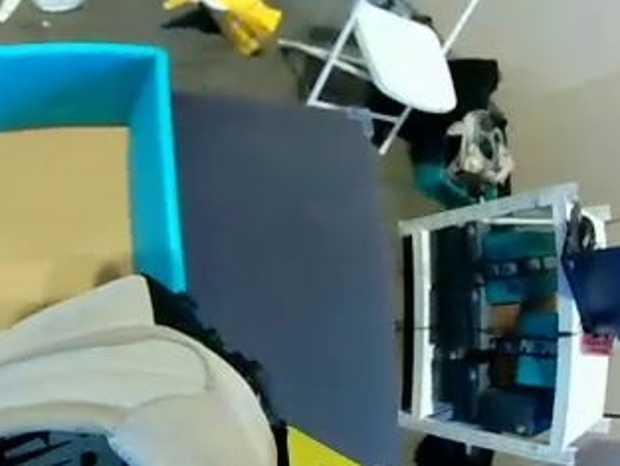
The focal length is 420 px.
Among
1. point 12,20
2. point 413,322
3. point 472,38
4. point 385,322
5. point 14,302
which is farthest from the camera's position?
point 472,38

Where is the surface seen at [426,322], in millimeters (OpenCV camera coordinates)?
(445, 326, 1506)

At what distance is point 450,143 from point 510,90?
80.5 centimetres

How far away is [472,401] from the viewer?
1248 millimetres

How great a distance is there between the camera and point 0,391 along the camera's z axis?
6.9 cm

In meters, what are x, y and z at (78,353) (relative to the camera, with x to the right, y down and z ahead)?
(-0.053, 0.027, 0.082)

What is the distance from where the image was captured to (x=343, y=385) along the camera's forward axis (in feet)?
1.574

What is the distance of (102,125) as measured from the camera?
0.366 meters

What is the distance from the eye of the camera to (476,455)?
1.497 metres

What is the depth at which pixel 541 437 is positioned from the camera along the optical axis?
1.077 metres

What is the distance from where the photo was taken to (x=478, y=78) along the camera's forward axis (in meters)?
1.459

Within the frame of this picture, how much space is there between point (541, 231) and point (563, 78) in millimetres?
1012

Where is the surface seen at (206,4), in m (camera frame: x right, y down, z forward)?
(-0.311, -0.755, 1.193)

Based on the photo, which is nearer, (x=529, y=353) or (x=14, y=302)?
(x=14, y=302)

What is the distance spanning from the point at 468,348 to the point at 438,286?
262 millimetres

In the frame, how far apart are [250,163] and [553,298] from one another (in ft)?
4.225

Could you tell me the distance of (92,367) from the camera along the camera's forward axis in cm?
7.9

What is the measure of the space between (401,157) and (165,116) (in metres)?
1.566

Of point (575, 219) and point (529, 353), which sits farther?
point (529, 353)

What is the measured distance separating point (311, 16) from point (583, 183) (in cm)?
142.8

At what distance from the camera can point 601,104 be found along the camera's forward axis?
5.166ft

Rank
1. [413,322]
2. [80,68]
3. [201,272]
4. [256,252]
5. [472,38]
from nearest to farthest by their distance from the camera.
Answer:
[80,68]
[201,272]
[256,252]
[413,322]
[472,38]

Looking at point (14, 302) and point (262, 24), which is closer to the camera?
point (14, 302)
